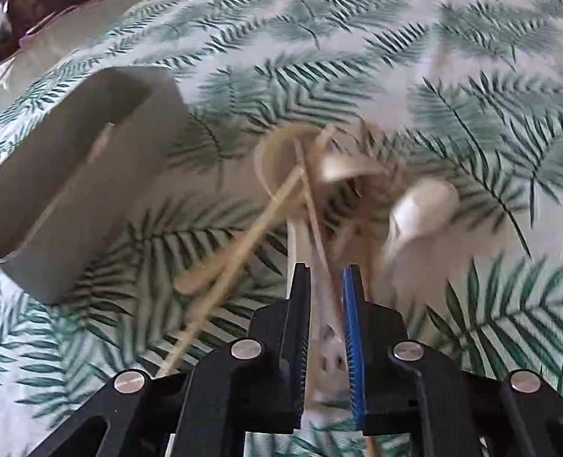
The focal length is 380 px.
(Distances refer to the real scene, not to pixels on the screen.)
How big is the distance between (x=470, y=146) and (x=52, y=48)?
31.51 inches

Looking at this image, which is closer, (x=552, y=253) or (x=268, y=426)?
(x=268, y=426)

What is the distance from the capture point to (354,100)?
294 millimetres

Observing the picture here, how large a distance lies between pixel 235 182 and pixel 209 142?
57 mm

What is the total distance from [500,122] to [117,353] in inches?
12.24

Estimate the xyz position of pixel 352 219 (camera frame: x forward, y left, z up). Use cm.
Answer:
(21.3, -4.0, 0.5)

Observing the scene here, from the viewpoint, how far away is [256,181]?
260 mm

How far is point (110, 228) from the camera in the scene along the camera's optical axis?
0.836 ft

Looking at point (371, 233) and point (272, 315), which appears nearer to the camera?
point (272, 315)

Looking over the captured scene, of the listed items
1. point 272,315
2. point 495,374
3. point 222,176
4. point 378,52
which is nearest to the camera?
point 272,315

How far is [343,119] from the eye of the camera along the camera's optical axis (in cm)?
28.2

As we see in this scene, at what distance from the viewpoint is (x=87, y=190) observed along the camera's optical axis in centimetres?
22.8

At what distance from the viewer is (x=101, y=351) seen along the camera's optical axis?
0.200m

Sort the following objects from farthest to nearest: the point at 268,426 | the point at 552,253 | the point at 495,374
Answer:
the point at 552,253 > the point at 495,374 > the point at 268,426

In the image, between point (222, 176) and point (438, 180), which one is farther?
point (222, 176)

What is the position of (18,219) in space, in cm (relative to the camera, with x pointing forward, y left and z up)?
(28.3, 24.0, 0.0)

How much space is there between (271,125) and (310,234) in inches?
5.00

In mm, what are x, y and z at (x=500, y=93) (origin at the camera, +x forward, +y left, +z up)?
(269, -186, 113)

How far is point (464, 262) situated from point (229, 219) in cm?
14.5

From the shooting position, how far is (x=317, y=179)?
218 millimetres

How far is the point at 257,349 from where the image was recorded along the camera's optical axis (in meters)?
0.081

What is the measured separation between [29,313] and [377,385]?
25.6 cm

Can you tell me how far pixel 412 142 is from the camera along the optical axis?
9.94 inches
